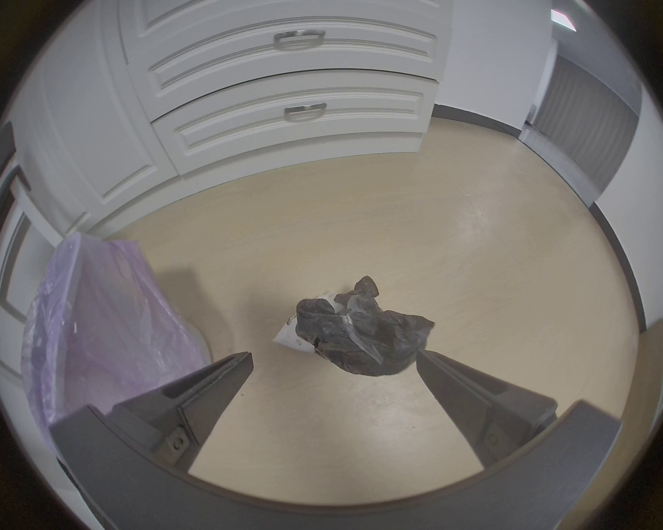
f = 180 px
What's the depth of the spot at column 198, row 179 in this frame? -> about 0.439 m
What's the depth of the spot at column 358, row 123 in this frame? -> about 0.429 m
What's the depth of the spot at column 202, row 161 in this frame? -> about 0.394 m
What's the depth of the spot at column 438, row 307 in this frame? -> about 0.278 m
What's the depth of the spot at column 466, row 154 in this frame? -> about 0.586 m
